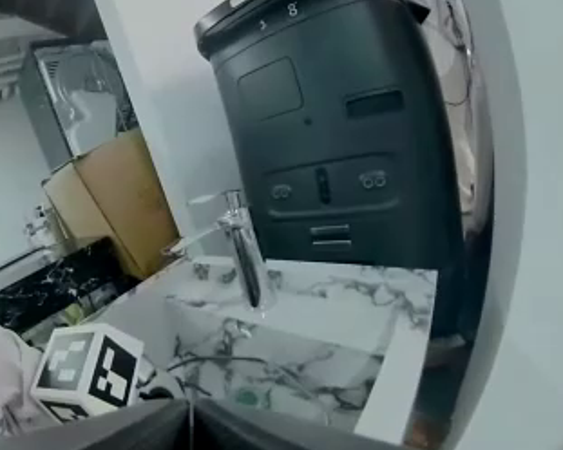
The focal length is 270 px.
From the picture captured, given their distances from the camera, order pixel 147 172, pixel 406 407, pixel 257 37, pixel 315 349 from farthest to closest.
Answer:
1. pixel 147 172
2. pixel 257 37
3. pixel 315 349
4. pixel 406 407

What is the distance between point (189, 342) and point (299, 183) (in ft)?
1.529

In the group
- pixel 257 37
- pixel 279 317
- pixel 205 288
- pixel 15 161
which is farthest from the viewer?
pixel 15 161

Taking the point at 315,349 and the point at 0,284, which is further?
the point at 0,284

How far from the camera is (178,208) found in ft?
2.766

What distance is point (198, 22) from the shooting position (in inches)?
23.06

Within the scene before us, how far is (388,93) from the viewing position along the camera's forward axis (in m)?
0.565

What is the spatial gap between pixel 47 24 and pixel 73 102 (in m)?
1.249

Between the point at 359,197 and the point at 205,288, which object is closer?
the point at 205,288

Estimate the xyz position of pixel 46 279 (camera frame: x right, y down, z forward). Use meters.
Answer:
(-0.676, 0.146, 0.588)

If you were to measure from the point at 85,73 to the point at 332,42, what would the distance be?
1.530 metres

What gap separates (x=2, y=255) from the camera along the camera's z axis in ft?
6.407

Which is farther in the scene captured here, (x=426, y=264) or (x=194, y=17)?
(x=194, y=17)

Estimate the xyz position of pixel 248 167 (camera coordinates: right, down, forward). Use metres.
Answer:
(-0.086, -0.162, 0.767)

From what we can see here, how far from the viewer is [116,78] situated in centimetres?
145.1

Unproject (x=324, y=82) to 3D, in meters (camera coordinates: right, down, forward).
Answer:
(0.106, -0.310, 0.597)

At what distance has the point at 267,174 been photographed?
0.748m

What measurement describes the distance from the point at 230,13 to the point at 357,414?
78.1 centimetres

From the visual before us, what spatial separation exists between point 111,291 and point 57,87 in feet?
4.150

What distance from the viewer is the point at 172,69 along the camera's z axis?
0.785m

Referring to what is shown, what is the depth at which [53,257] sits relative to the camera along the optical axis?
2.276ft

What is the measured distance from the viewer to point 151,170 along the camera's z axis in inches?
33.12

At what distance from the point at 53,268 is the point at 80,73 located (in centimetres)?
133.3
